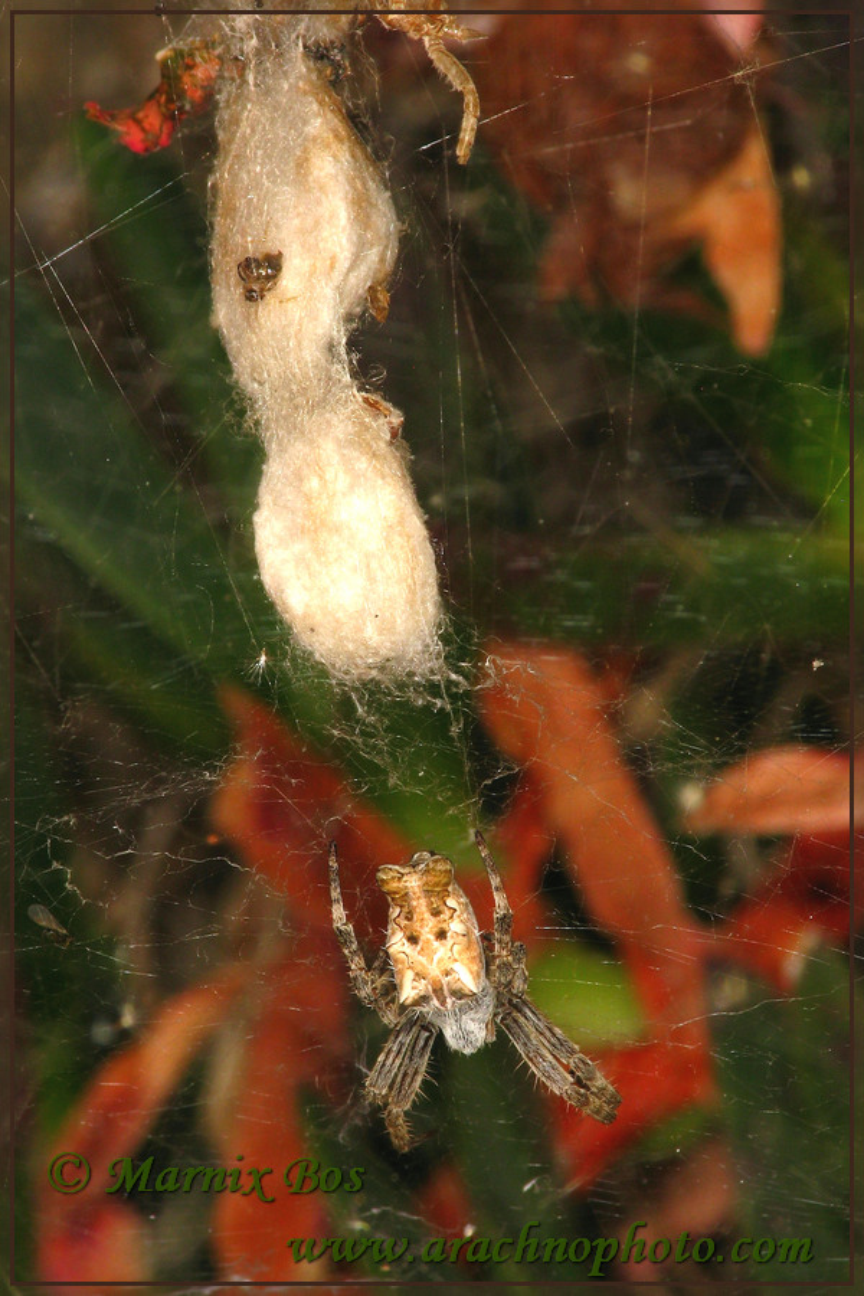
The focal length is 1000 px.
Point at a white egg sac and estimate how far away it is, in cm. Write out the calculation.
Position in the image: (303, 367)
Opposite edges: (264, 48), (367, 674)
Size in pixels = sqrt((367 - 264)^2 + (674 - 48)^2) = 634 px
Real size: about 3.2 cm
Depth = focal length * real size / size in pixels = 1000 * 3.2 / 634 = 5.0 cm
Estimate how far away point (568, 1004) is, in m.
0.053
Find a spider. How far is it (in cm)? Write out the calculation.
Position in the image: (454, 988)
Opposite edges: (333, 844), (604, 1123)
Size in pixels = sqrt((604 - 333)^2 + (1123 - 844)^2) = 389 px
Real size: about 2.0 cm
Depth = focal length * real size / size in pixels = 1000 * 2.0 / 389 = 5.1 cm
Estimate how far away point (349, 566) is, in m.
0.050
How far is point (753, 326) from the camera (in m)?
0.051
